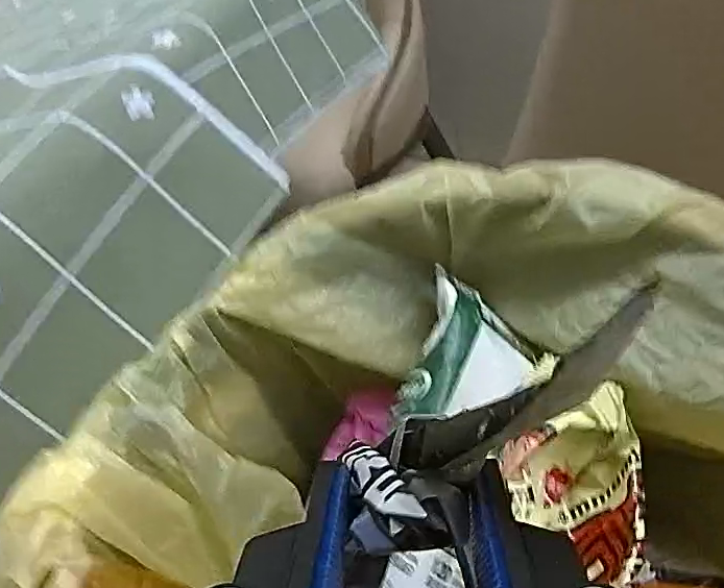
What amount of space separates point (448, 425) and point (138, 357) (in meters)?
0.161

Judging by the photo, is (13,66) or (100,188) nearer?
(100,188)

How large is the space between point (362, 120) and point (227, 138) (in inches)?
22.76

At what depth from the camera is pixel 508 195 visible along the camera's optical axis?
203 mm

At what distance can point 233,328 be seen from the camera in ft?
0.673

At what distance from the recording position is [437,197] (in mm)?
210

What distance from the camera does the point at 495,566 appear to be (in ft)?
0.272

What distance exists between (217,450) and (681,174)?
0.323 m

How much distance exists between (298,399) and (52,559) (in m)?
0.103

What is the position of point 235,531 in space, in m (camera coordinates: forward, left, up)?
(0.179, 0.038, -0.069)

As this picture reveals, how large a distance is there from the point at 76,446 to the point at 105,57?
0.632ft

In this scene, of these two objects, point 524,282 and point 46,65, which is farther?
point 46,65

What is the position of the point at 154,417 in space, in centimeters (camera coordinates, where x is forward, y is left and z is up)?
(17.6, 5.9, -3.5)

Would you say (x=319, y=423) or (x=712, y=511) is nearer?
(x=712, y=511)

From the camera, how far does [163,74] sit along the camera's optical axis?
0.252 metres

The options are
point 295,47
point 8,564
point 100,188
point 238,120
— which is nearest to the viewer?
point 8,564

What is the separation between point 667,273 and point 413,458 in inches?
4.25

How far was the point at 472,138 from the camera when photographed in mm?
1365

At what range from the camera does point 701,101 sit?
33.3 centimetres

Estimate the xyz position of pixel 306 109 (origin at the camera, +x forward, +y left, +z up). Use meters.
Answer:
(0.345, 0.031, 0.101)

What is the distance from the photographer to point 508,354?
19.8 cm

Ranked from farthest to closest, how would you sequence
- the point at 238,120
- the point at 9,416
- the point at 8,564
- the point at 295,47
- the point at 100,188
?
the point at 295,47, the point at 238,120, the point at 100,188, the point at 9,416, the point at 8,564

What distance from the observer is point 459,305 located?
202mm
